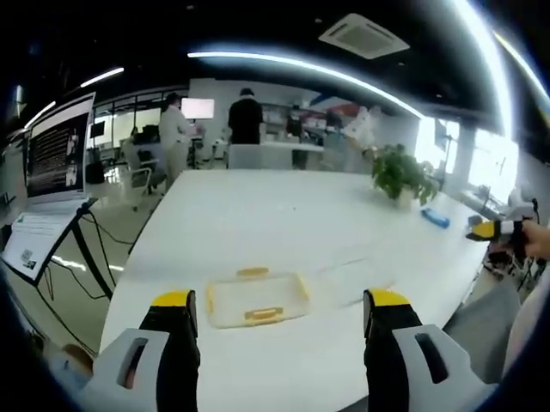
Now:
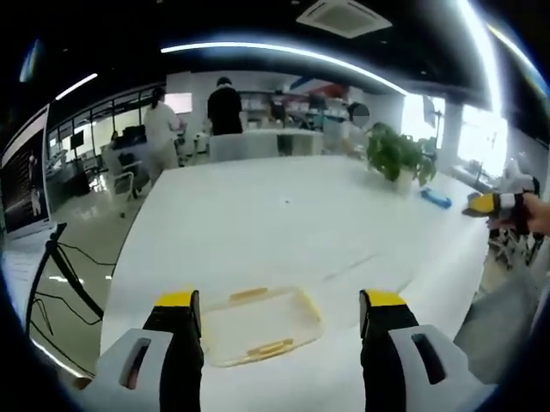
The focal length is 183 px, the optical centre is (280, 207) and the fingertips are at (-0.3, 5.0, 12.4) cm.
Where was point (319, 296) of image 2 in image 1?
[312, 282]
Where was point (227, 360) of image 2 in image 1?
[225, 323]
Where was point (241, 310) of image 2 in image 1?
[244, 285]
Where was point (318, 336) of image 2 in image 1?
[307, 313]
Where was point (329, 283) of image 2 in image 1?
[322, 274]
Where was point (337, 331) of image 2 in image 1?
[324, 311]
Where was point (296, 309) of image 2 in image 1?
[290, 290]
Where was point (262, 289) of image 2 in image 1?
[264, 269]
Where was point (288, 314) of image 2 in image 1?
[283, 293]
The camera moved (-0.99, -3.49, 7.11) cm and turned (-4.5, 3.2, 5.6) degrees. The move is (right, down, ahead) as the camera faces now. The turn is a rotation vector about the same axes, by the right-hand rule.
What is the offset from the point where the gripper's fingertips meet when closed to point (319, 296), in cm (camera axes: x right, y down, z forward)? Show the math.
In image 1: (312, 282)
Lens distortion: too large to triangulate
Depth by eye ≈ 28.0 cm
Right of the camera ≈ 6.6 cm
Down from the camera ≈ 15.2 cm
From the fingertips = (right, down, depth) - fingertips = (6.6, 15.2, 28.0) - (-0.3, 5.0, 12.4) = (6.9, 10.2, 15.6) cm
Would the fingertips close on that exact spot? no
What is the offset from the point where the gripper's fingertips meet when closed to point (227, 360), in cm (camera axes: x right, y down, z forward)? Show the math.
In image 1: (225, 323)
Lens distortion: too large to triangulate
Depth by eye ≈ 17.4 cm
Right of the camera ≈ -7.1 cm
Down from the camera ≈ 20.6 cm
From the fingertips = (right, down, depth) - fingertips = (-7.1, 20.6, 17.4) - (-0.3, 5.0, 12.4) = (-6.8, 15.6, 5.0) cm
Would the fingertips close on that exact spot? no
